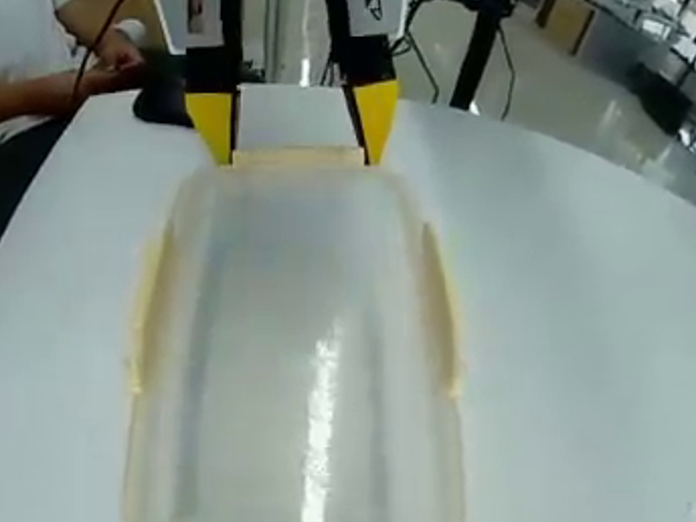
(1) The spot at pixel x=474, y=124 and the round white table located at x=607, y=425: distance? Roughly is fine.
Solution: 35 centimeters
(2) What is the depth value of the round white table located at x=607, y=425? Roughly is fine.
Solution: 26 centimeters
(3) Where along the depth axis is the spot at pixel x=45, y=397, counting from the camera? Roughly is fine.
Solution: 20 centimeters
